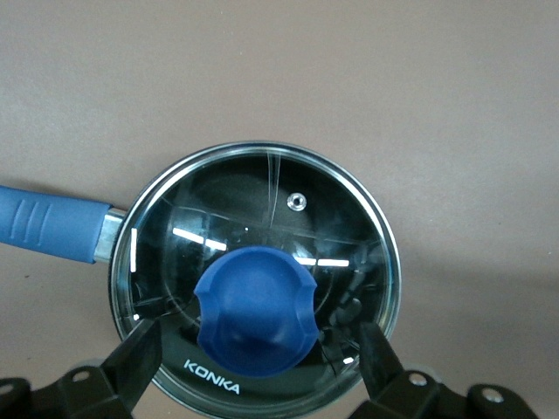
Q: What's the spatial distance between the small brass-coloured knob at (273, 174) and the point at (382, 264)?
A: No small brass-coloured knob in view, so I can't say.
Q: Check whether the camera can see a blue knob.
A: Yep
